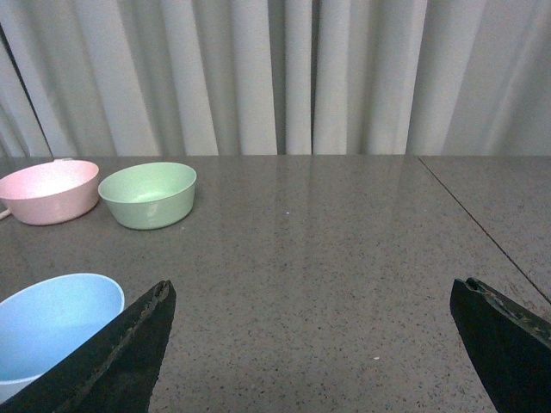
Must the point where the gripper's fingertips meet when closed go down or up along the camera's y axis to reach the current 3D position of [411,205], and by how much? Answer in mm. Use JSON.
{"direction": "up", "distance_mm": 30}

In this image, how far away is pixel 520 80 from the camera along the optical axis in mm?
591

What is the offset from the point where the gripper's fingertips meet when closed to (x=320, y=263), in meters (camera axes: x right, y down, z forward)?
(0.039, 0.032, 0.255)

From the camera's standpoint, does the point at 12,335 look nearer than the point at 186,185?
Yes

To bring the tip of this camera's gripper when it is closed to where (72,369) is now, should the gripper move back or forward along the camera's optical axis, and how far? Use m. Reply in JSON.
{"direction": "back", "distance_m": 0.036}

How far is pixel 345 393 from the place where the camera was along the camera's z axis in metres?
0.23

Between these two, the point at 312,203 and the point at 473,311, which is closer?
the point at 473,311

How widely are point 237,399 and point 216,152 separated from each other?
0.49 meters

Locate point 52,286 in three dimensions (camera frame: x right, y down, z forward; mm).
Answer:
(-145, 49, 219)

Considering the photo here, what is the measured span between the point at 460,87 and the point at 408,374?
0.52 meters

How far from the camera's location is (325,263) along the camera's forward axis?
355 millimetres

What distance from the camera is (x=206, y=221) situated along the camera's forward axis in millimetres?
431

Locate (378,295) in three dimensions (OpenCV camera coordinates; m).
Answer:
(0.094, 0.078, 0.314)

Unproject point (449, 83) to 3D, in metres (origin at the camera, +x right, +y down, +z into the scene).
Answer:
(0.291, -0.213, 0.570)

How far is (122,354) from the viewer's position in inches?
2.81

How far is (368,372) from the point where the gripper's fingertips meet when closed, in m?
0.18

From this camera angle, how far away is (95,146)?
0.66 meters

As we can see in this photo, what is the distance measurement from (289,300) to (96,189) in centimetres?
30.8

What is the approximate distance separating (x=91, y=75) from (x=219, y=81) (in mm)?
220

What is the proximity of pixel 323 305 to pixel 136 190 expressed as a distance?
12.28 inches

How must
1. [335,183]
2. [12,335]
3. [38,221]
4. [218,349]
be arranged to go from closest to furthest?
[12,335] → [218,349] → [38,221] → [335,183]

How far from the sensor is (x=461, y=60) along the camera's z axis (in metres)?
0.55

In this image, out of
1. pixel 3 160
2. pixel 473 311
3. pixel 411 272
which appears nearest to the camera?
pixel 473 311

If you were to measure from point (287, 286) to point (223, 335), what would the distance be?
0.256ft

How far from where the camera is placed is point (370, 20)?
21.32 inches

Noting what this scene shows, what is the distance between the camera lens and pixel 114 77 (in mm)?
569

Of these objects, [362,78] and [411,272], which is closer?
[411,272]
